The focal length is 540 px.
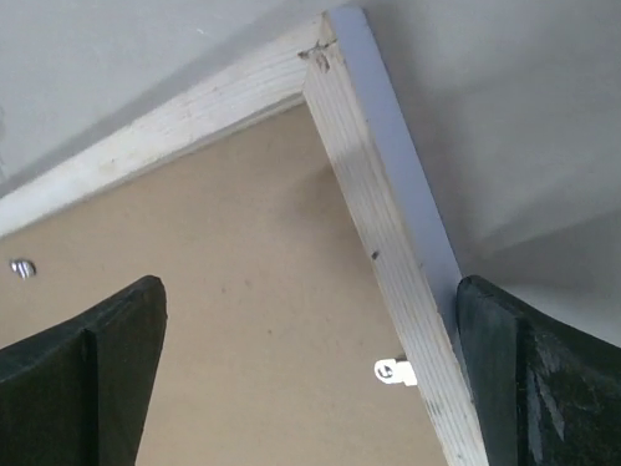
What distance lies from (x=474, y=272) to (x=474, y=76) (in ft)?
0.18

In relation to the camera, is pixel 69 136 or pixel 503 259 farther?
pixel 69 136

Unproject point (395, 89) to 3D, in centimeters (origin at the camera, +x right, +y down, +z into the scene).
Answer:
(2.3, -3.9, 14.7)

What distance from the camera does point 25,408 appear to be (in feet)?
0.25

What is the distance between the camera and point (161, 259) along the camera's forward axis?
0.719ft

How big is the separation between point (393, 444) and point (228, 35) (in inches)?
5.75

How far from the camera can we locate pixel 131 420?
0.12 m

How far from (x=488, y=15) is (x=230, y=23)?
79 millimetres

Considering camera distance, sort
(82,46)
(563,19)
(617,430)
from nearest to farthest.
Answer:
(617,430) < (563,19) < (82,46)

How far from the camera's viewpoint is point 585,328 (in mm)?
142

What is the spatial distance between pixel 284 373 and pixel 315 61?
0.12 meters

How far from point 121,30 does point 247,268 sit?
96mm

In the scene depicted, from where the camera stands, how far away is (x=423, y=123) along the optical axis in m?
0.15

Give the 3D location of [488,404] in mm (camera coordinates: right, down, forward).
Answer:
(41, 39, 123)

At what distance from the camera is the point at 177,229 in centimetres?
20.7

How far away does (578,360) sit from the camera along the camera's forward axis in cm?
8.6

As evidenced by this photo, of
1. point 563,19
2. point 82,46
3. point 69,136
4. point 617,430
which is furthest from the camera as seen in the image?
point 69,136

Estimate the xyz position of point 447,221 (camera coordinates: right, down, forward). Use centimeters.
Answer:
(3.9, -0.3, 15.2)

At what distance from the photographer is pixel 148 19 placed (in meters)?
0.18

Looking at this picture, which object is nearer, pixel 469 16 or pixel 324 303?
pixel 469 16

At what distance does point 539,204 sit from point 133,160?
0.14 m

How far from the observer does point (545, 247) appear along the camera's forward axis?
0.14 metres

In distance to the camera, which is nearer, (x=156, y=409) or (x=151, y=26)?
(x=151, y=26)
